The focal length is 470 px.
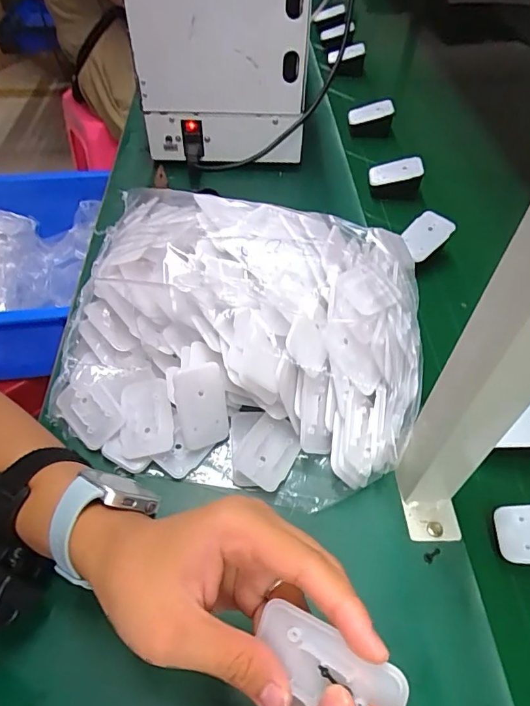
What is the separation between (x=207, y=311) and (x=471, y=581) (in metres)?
0.290

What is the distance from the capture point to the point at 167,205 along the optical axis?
50.7cm

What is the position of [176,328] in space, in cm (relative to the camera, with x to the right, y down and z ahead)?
(-7.7, -2.1, 41.3)

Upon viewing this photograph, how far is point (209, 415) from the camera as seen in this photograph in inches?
15.36

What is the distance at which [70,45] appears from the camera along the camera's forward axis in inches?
52.02

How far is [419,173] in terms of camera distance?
63.5 cm

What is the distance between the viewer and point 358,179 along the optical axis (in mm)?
681

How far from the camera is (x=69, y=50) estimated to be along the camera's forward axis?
1.337m

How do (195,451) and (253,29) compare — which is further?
(253,29)

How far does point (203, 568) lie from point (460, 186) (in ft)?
4.267

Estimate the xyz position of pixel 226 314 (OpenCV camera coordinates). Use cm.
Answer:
(-3.3, -3.2, 39.9)

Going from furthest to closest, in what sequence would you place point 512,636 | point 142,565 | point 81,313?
point 81,313 > point 512,636 > point 142,565

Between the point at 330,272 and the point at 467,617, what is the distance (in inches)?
10.82

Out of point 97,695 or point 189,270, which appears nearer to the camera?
point 97,695

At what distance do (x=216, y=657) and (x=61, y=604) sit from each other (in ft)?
0.572

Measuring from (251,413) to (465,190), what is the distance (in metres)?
1.113

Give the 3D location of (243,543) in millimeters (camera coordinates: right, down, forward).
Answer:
(-10, 85, 204)

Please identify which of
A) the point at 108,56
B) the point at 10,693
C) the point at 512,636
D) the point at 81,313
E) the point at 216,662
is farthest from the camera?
the point at 108,56

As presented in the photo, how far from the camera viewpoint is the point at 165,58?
24.89 inches

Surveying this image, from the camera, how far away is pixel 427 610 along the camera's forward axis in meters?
0.317

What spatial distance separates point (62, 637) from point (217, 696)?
0.361 ft

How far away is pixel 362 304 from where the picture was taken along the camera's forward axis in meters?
0.379
